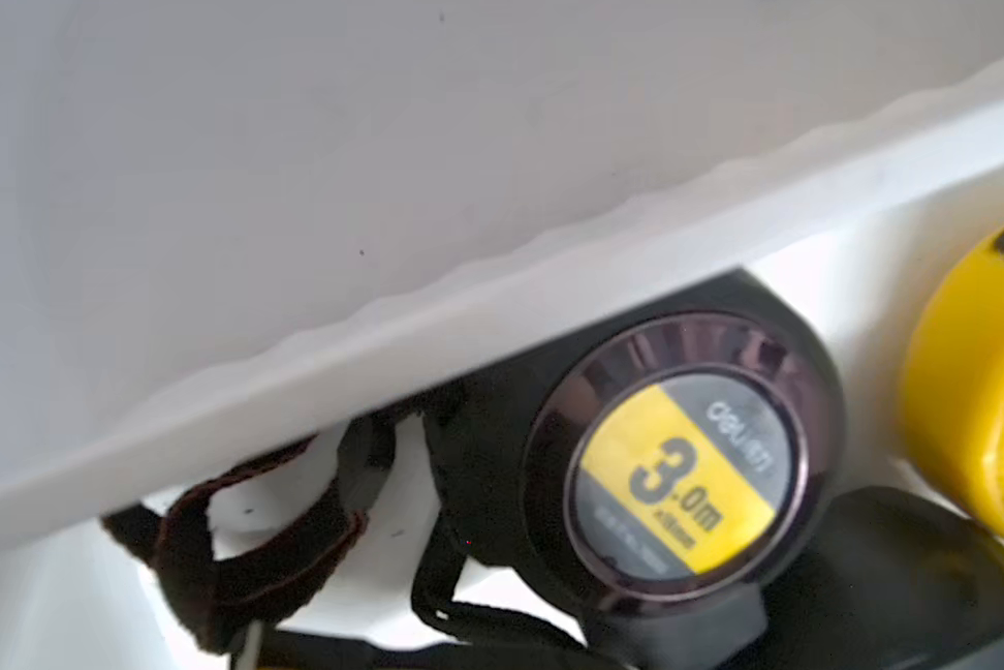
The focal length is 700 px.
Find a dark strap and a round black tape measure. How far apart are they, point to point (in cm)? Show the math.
Dark strap: at (262, 584), depth ≈ 13.0 cm
Round black tape measure: at (634, 455), depth ≈ 9.9 cm
Gap across the image ≈ 6.7 cm
Depth gap = 13.0 − 9.9 = 3.1 cm
Straight-line distance = √(gap across the image² + depth gap²) = √(6.7² + 3.1²) = 7.4 cm
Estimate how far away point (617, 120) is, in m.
0.12
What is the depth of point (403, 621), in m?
0.15
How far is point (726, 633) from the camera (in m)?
0.12
